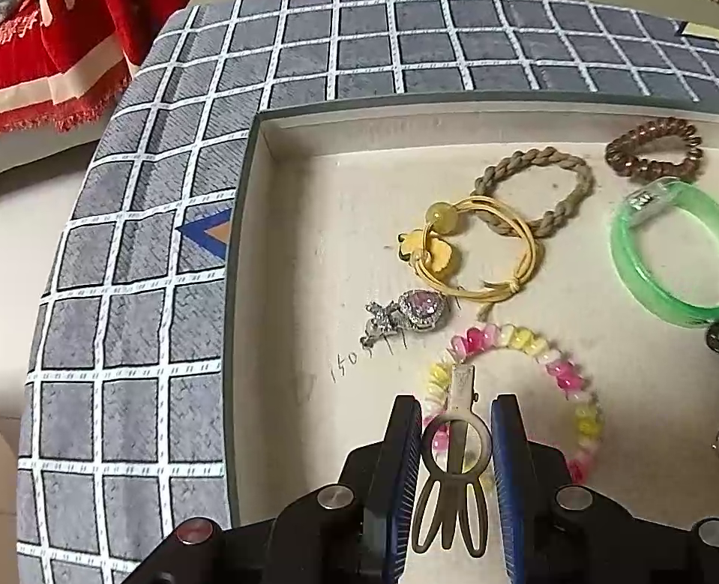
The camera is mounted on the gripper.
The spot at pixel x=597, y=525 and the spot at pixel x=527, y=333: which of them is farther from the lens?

The spot at pixel x=527, y=333.

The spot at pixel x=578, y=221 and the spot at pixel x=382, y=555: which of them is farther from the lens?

The spot at pixel x=578, y=221.

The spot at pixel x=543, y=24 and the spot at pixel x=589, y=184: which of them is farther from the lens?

The spot at pixel x=543, y=24.

